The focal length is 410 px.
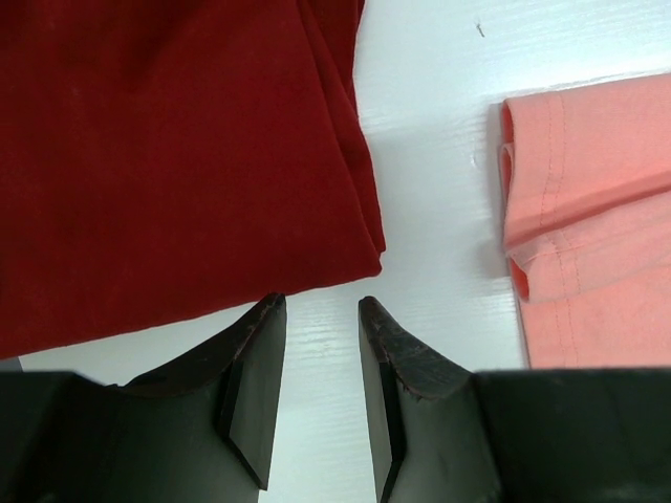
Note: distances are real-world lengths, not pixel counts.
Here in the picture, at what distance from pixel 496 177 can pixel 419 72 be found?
63 millimetres

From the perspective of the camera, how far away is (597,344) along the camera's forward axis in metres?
0.216

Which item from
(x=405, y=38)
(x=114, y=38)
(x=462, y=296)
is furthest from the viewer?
(x=462, y=296)

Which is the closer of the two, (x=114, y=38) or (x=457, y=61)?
(x=114, y=38)

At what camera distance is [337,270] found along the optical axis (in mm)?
183

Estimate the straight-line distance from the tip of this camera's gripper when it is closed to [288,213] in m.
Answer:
0.047

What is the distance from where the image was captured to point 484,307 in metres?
0.217

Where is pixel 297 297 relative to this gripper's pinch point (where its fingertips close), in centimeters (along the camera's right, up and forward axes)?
(-1.6, -0.5, 7.3)

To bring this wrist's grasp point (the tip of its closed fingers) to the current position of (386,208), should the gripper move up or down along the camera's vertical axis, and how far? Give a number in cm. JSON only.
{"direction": "up", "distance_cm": 4.1}

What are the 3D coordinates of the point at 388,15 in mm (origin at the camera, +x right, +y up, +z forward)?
(24, 114, 192)

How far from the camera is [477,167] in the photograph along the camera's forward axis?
20.3cm

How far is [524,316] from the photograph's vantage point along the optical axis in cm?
21.5

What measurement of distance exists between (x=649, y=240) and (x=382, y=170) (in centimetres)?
12.8

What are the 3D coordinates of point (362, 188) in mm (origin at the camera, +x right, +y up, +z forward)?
(11, 31, 185)

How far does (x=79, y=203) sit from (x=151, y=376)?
0.150m

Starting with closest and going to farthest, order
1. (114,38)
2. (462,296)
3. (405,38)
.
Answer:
(114,38) < (405,38) < (462,296)

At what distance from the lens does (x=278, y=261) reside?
0.591ft

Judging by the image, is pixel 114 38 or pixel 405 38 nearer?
pixel 114 38

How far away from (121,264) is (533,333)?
0.209 m

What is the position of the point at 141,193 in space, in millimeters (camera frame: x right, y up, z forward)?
(-90, 29, 185)

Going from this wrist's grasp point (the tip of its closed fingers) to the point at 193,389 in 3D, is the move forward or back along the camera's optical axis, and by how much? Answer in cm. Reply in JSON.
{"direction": "back", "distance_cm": 8.3}

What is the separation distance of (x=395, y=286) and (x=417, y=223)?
0.035 metres

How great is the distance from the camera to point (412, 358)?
86 mm

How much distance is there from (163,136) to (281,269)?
8.0 centimetres

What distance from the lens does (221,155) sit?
7.00 inches

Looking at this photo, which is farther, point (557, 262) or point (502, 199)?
point (502, 199)

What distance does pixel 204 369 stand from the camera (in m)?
0.081
